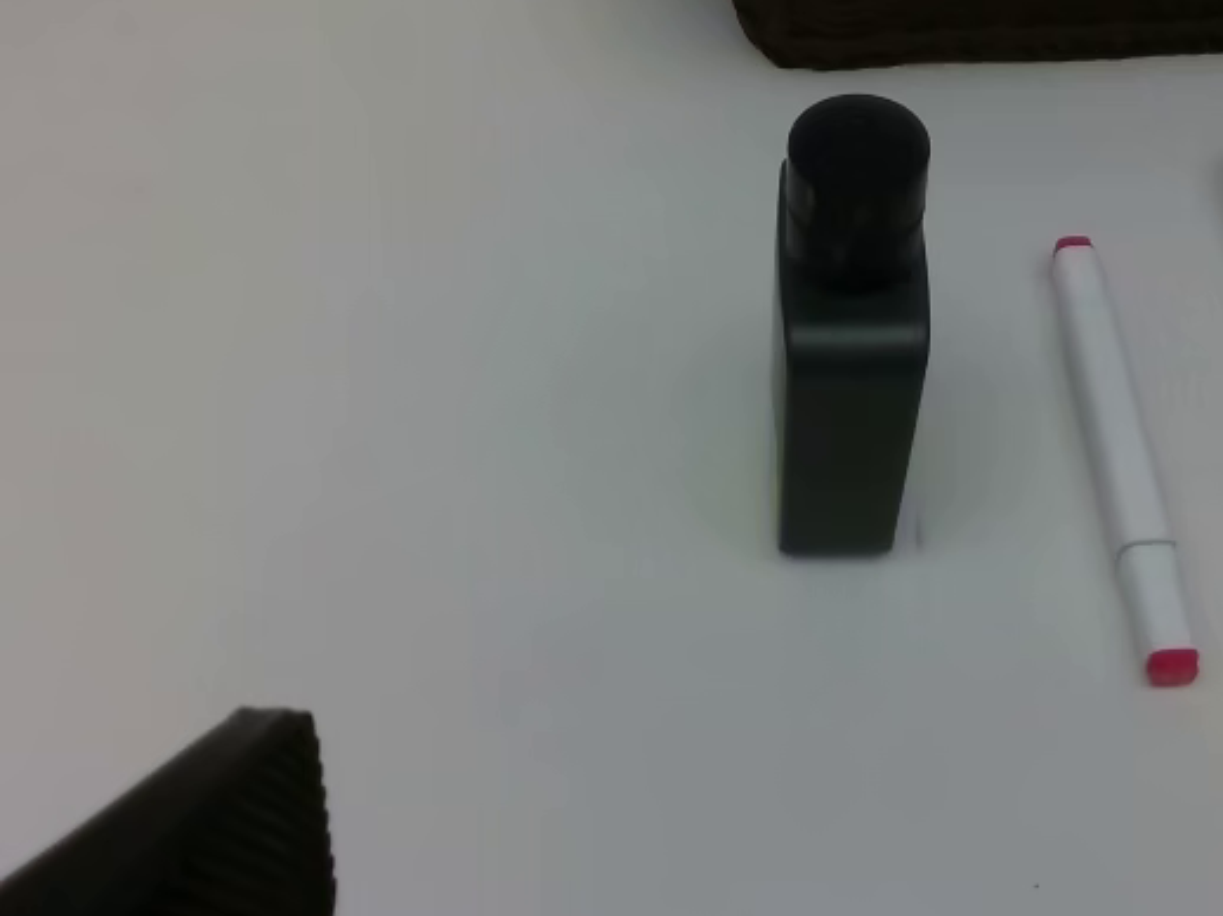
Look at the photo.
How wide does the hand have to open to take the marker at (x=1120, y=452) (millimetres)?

17 mm

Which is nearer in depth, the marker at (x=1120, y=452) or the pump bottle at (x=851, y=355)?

the pump bottle

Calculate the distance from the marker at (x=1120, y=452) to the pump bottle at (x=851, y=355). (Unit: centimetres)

12.6 cm

